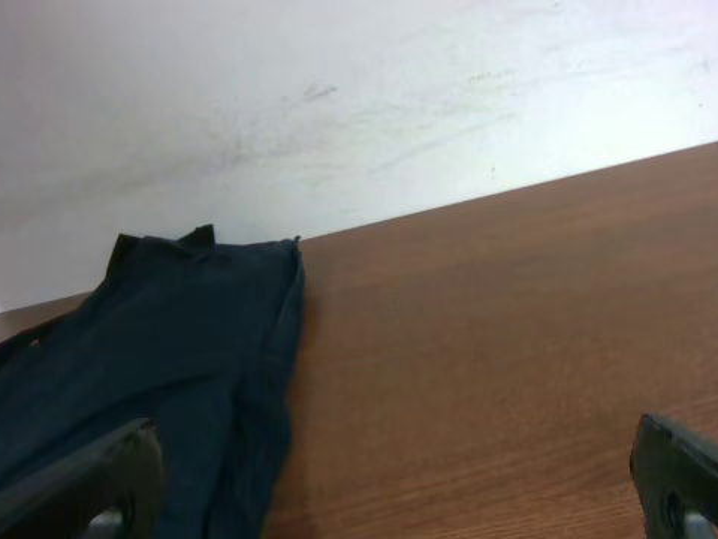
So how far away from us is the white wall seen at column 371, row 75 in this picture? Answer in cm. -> 54.8 centimetres
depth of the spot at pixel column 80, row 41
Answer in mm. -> 537 millimetres
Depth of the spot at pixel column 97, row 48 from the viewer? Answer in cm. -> 54.0 centimetres
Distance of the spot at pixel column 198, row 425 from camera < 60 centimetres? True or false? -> True
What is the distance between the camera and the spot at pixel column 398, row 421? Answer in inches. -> 12.9 inches
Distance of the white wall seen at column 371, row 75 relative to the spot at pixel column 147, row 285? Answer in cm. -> 32.7 centimetres
